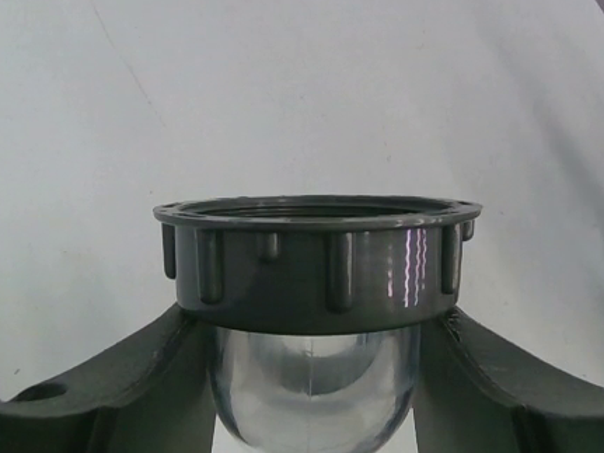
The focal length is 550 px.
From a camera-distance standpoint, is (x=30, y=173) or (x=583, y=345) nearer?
(x=30, y=173)

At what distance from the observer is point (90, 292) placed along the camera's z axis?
0.326 meters

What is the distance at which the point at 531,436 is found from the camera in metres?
0.062

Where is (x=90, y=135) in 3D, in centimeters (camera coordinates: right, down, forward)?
(-14.0, -6.1, 36.5)

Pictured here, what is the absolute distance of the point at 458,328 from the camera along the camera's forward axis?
4.12 inches

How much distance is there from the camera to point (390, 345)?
0.115 meters

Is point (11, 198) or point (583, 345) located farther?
point (583, 345)

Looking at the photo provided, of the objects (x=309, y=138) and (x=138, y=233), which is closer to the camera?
(x=138, y=233)

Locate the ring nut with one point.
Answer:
(318,271)

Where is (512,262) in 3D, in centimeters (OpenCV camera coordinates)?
(18.2, 3.1, 46.7)

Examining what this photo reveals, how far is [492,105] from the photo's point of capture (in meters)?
0.541

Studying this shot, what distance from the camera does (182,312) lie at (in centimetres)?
11.6

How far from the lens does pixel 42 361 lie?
303 millimetres

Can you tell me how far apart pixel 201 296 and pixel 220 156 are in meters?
0.299

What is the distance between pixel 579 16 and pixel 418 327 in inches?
28.39

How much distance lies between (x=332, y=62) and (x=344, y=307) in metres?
0.409

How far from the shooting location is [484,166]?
0.501m

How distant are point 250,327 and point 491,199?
42.6 cm
